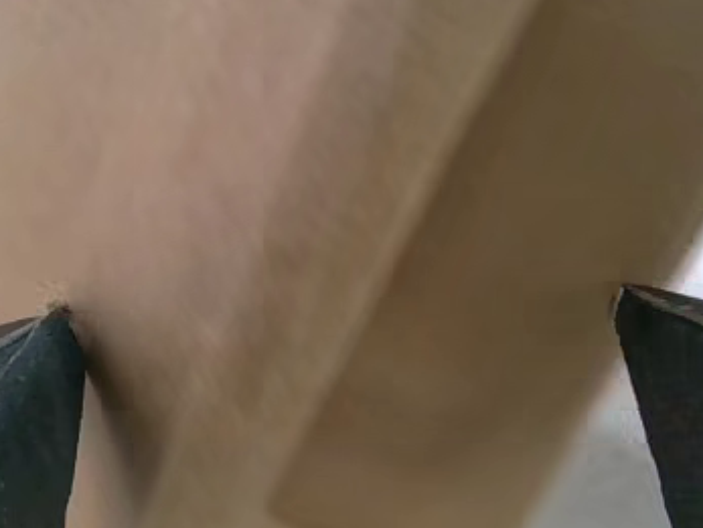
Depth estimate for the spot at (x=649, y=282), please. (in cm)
Approx. 10.8 centimetres.
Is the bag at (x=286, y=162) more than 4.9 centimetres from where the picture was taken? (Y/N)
Y.
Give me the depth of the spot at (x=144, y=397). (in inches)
Approx. 3.3 inches.
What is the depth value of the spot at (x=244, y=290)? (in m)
Approx. 0.072 metres.
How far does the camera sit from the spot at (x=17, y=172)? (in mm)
Approx. 105 millimetres.
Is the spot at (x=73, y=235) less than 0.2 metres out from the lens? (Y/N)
Y.
